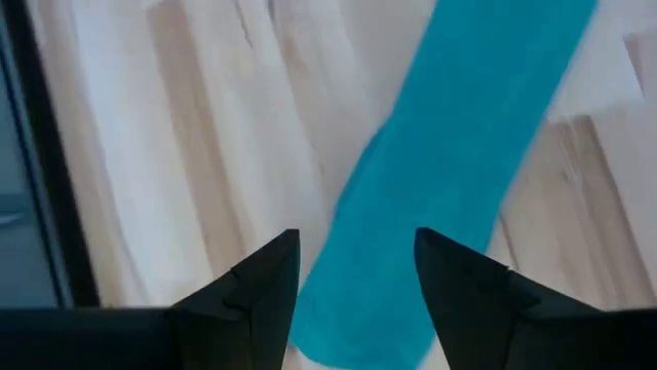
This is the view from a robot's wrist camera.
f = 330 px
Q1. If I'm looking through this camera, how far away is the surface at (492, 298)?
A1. About 0.065 m.

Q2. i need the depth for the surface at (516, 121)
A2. About 0.181 m.

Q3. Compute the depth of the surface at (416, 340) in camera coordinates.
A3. About 0.195 m.

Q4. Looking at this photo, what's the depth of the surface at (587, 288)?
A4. About 0.173 m.

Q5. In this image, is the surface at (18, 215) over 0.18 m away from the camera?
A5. Yes.

